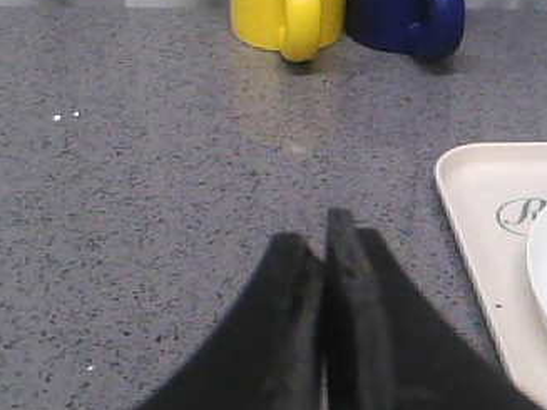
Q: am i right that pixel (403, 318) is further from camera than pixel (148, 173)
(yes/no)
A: No
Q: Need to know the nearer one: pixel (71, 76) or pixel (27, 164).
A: Pixel (27, 164)
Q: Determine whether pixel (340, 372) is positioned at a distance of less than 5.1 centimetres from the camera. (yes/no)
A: No
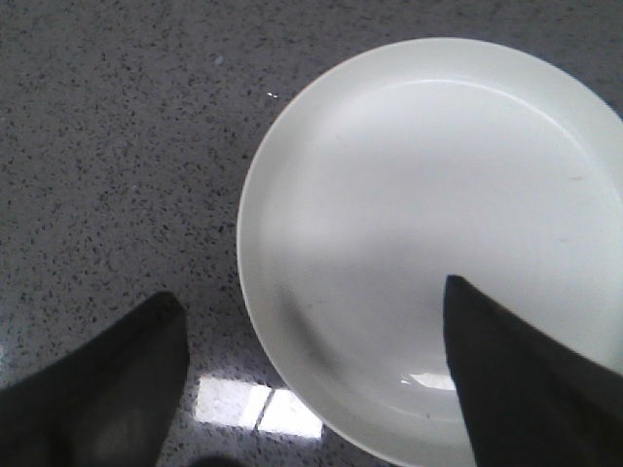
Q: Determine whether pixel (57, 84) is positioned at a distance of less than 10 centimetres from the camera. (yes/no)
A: No
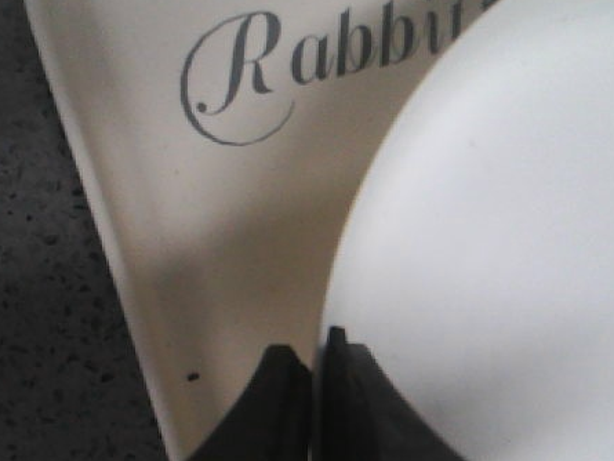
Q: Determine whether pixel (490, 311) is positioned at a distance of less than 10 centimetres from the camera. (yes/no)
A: No
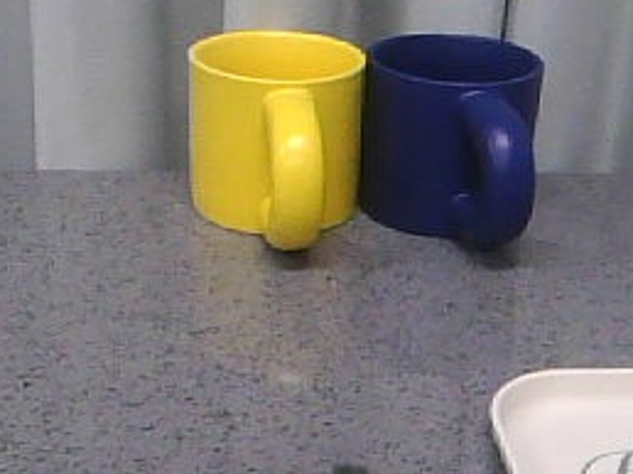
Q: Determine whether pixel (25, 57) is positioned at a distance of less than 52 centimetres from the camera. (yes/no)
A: No
